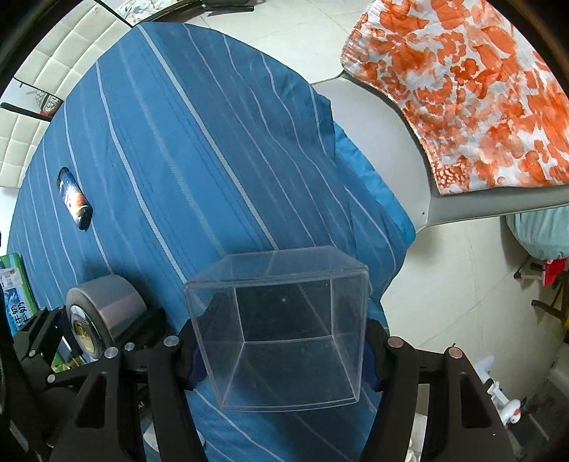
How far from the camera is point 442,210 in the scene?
38.0 centimetres

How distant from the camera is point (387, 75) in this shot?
0.313 m

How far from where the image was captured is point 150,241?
0.144 m

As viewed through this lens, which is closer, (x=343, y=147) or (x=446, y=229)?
(x=343, y=147)

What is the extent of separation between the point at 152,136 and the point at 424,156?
50.5 cm

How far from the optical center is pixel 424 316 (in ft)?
2.571

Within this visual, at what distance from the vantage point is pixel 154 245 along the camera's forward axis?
0.144 metres

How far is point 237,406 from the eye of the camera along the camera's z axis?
0.260 feet

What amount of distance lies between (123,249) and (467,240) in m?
1.130

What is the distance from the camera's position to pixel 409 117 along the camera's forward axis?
360 mm

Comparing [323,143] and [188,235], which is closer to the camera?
[188,235]

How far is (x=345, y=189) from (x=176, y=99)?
312 mm

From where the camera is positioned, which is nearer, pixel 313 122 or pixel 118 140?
pixel 118 140

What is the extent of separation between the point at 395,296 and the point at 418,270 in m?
0.139

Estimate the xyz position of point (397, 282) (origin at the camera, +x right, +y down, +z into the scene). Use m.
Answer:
(0.448, 0.167, 0.769)

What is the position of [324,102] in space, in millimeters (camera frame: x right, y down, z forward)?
(76, -253, 340)

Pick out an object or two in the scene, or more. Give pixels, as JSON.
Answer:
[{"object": "clear plastic box", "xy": [281, 331]}]

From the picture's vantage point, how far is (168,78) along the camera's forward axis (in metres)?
0.133
